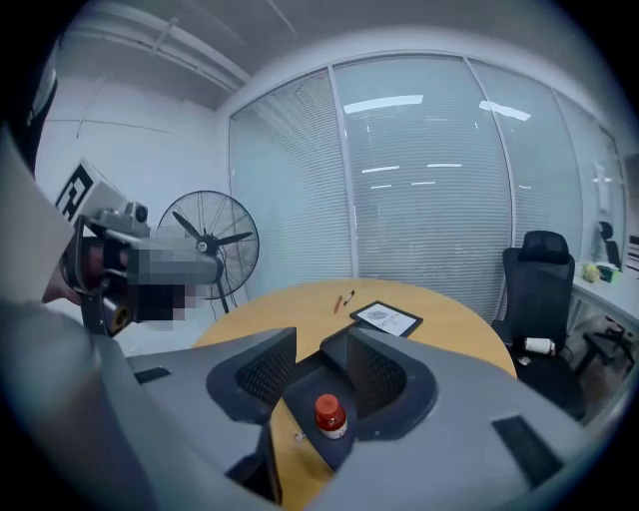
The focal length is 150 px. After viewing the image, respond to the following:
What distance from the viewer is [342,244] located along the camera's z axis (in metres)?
0.98

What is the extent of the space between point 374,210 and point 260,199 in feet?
2.91

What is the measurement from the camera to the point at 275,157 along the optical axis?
3.358 ft

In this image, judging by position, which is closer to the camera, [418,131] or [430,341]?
[430,341]

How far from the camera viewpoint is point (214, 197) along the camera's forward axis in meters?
0.88

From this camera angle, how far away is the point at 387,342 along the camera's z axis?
0.255 ft

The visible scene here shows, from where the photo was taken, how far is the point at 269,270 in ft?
4.09

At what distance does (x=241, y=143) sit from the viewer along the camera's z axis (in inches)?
43.56

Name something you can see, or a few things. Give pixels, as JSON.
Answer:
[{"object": "bottle", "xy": [330, 416]}]

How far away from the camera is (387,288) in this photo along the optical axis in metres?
0.71

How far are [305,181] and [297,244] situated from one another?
1.485 feet

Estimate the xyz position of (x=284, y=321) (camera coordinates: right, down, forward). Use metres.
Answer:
(-0.137, 0.250, 0.524)

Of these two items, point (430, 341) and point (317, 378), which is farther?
point (430, 341)

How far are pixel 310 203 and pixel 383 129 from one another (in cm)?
68.6

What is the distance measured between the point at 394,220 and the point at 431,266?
0.37 meters

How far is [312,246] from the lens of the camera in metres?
1.06

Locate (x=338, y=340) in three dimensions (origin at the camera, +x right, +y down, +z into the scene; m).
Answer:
(0.041, 0.199, 0.319)

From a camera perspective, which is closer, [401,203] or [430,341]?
[430,341]
